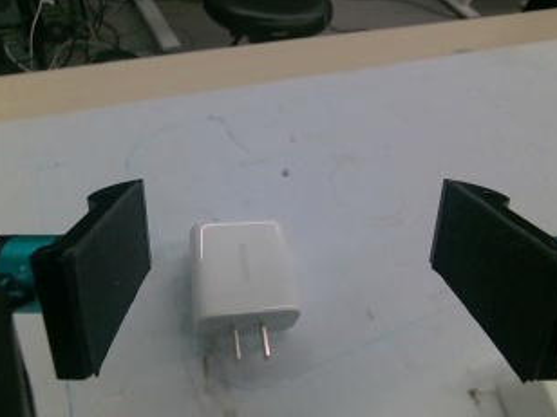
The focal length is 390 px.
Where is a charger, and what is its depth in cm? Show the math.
Location: (245, 289)
Edges: (243, 222), (246, 330)
Size in pixels = √((246 - 243)² + (330 - 222)²) = 108 px
True size ≈ 5.1 cm
Distance from the camera = focal length × true size / size in pixels = 390 × 5.1 / 108 = 18.4 cm
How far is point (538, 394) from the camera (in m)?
0.163
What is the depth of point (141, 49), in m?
1.440
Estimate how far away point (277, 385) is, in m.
0.175
